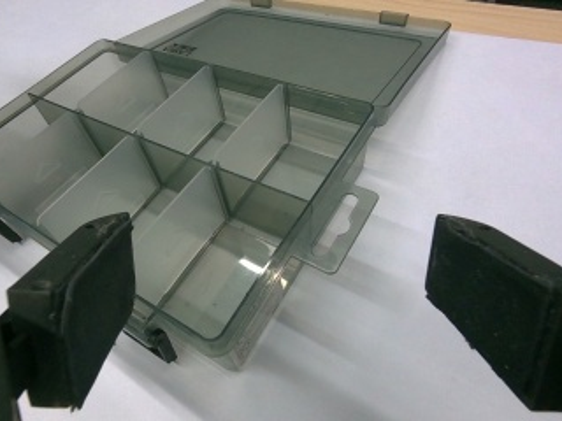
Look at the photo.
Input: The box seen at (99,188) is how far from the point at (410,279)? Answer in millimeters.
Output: 149 millimeters.
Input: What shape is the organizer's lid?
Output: Rectangular
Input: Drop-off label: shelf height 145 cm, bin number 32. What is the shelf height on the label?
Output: The shelf height is 145 cm.
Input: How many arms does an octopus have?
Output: Eight arms
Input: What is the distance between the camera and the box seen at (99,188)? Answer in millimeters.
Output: 176 millimeters.
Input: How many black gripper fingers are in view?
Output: Two
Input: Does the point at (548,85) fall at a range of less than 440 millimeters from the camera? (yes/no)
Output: Yes.
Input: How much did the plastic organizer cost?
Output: I can't tell its price from the photo.
